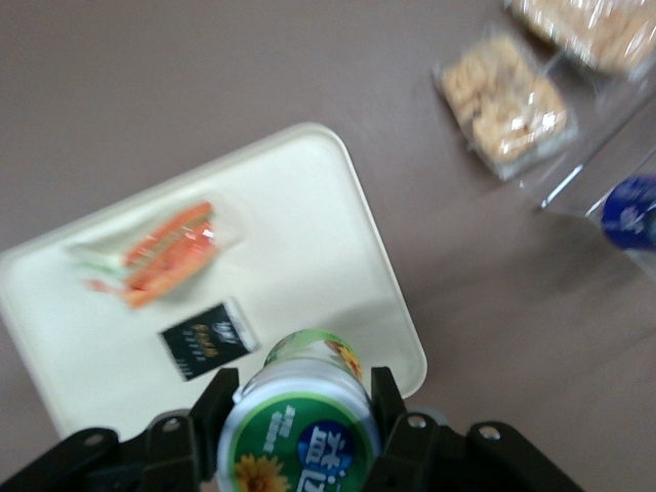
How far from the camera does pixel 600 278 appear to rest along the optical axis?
0.35 metres

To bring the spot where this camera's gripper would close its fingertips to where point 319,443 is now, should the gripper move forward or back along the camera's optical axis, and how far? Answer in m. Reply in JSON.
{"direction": "back", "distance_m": 0.032}

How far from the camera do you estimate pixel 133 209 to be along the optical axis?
37.8 centimetres

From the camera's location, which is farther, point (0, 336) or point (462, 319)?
point (0, 336)

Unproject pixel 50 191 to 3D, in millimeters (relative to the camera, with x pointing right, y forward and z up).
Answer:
(-280, 388, 55)

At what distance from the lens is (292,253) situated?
371mm

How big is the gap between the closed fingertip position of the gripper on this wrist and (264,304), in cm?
23.1

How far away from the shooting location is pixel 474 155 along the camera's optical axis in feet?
1.14

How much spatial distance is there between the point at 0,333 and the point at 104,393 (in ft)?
0.41

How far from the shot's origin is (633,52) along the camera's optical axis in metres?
0.28

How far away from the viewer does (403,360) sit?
373 mm

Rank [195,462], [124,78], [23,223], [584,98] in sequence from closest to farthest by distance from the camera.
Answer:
[195,462] < [584,98] < [124,78] < [23,223]

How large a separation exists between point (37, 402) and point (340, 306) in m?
0.34

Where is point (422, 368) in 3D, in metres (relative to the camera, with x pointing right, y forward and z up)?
(0.084, 0.369, -0.114)

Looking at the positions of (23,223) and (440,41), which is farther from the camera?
(23,223)

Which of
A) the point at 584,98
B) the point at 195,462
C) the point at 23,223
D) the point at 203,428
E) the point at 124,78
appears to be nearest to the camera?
the point at 195,462

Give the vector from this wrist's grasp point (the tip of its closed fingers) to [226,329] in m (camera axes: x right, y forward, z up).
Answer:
(-0.086, 0.202, -0.022)

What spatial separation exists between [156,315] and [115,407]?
113mm

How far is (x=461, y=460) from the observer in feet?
0.32

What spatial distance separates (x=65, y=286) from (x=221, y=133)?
22.5cm

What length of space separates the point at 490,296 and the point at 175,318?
302 millimetres

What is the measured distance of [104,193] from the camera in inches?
15.08

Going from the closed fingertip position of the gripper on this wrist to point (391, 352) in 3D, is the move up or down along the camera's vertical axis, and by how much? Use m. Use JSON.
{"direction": "down", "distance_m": 0.046}

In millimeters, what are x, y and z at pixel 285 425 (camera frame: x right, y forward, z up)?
(-15, 124, -56)

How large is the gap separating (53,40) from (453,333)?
18.36 inches

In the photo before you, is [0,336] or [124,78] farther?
[0,336]

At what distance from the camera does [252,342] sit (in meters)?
0.37
